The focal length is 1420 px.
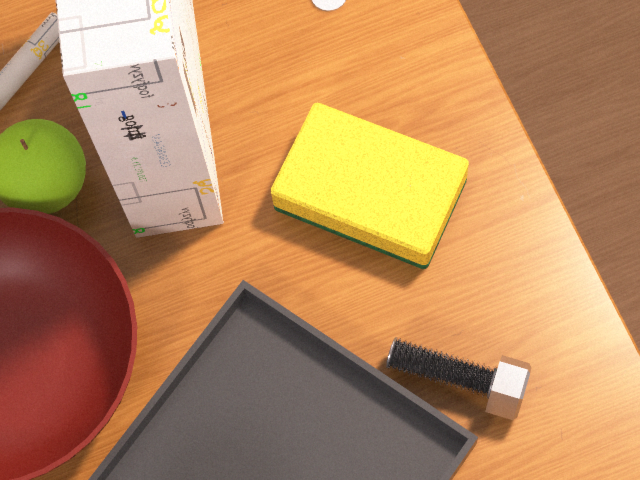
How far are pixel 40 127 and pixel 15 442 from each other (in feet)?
0.62

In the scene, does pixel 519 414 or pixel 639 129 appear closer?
pixel 519 414

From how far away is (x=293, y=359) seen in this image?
85.3cm

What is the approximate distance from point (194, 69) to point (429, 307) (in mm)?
202

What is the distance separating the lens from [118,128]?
75.2 centimetres

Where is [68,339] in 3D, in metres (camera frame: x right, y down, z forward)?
(-0.153, 0.060, 0.863)

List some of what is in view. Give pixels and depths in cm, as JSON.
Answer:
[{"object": "bolt", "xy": [492, 382], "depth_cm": 82.0}]

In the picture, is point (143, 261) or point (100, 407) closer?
point (100, 407)

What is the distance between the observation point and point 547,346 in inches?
33.54

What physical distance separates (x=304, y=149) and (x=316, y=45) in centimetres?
9.4

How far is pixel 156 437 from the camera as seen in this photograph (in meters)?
0.84

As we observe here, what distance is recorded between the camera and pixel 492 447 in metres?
0.83

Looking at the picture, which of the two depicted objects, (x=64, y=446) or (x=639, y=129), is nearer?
(x=64, y=446)

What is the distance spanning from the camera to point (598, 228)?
1838 millimetres

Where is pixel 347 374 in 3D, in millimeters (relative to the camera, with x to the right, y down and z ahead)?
(16, 80, 848)

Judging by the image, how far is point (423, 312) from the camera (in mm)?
863

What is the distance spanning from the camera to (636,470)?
82.2cm

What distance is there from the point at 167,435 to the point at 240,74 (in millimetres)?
245
